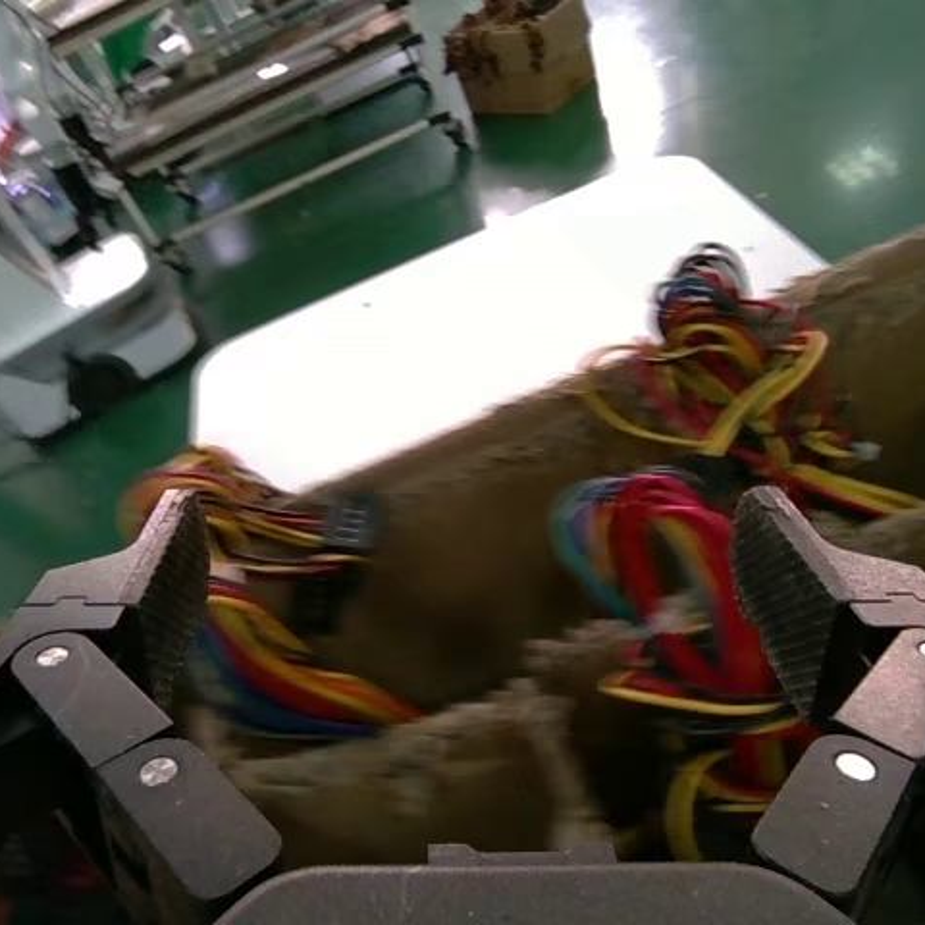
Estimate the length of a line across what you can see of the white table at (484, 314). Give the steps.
Physical size: about 59.0 cm
Opposite edges: (194, 440), (749, 201)
Size in the image = sqrt((749 - 194)^2 + (440 - 201)^2) = 604 px
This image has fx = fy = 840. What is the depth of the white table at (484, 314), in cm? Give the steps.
Depth = focal length * physical size / size in the image = 840 * 59.0 / 604 = 82.1 cm
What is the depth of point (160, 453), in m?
2.330
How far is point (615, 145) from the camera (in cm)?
262.3
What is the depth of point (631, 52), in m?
3.045
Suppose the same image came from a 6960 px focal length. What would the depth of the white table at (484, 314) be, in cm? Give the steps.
Depth = focal length * physical size / size in the image = 6960 * 59.0 / 604 = 679.9 cm
